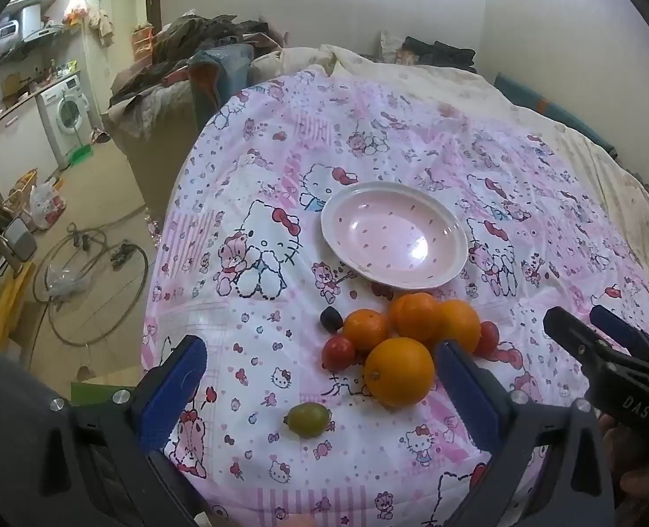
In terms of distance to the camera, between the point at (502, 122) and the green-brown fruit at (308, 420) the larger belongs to the point at (502, 122).
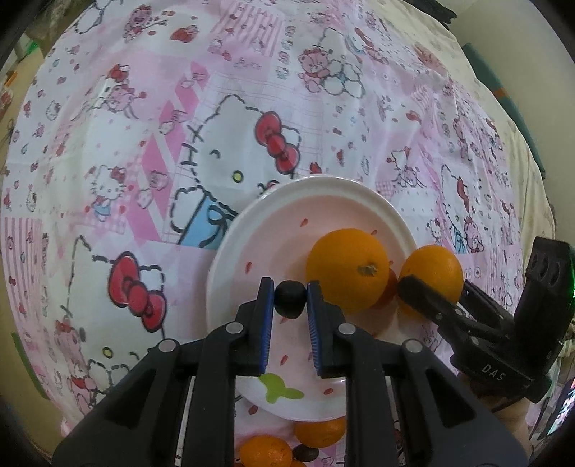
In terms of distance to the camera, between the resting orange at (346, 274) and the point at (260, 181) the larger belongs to the point at (260, 181).
